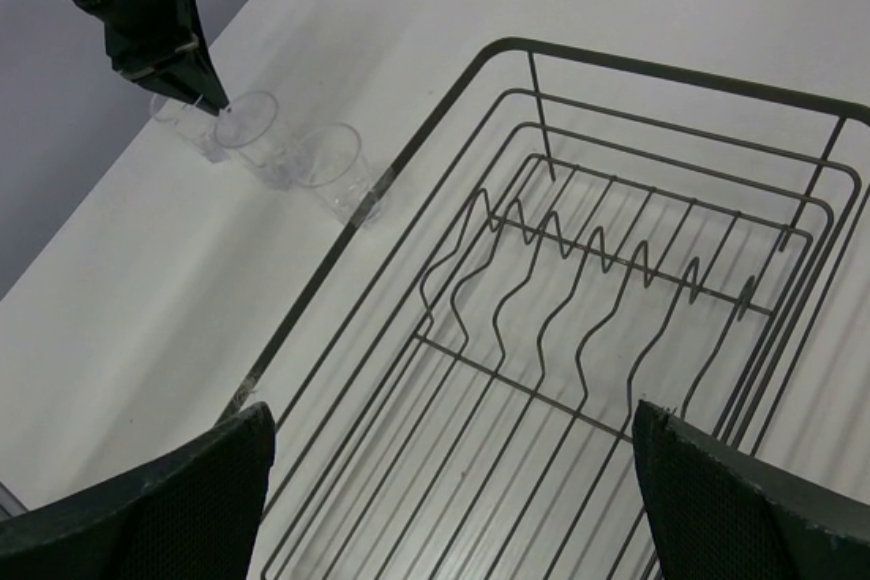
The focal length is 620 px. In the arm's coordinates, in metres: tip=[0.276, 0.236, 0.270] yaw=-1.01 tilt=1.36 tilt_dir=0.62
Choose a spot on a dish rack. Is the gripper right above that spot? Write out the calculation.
Dish rack: pixel (627, 231)
Where the gripper would land: (580, 558)
Gap right in the picture ≈ 0.057 m
Gap up in the picture ≈ 0.218 m
Picture right, in the arm's axes = (cos(yaw), sin(yaw)) = (cos(-1.01), sin(-1.01)) = (0.532, -0.847)
Picture up, in the arm's axes = (-sin(yaw), cos(yaw)) = (0.847, 0.532)
Move = gap right * picture right + gap up * picture up = 0.057 * (0.532, -0.847) + 0.218 * (0.847, 0.532) = (0.215, 0.068) m
New position = tip + move = (0.276, 0.236) + (0.215, 0.068) = (0.491, 0.304) m
Distance to move = sqrt(0.215^2 + 0.068^2) = 0.225 m
Lined up (within 0.02 m)? 0.225 >= 0.02, so no
